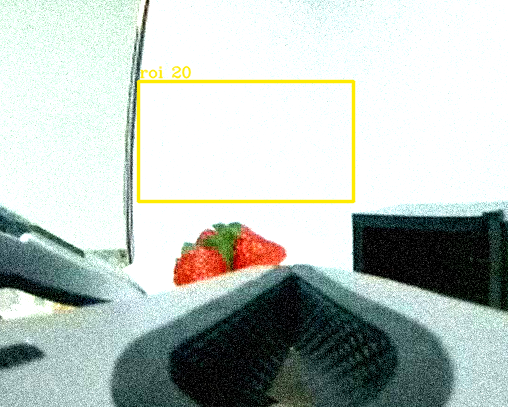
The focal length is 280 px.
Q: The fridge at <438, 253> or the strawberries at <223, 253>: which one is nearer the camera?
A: The strawberries
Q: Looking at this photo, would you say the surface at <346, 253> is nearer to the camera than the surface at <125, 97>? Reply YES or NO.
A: NO
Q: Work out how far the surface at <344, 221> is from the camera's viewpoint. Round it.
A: 1.5 metres
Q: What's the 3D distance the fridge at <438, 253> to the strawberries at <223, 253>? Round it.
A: 0.7 metres
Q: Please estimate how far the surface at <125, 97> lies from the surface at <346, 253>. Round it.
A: 1.3 metres
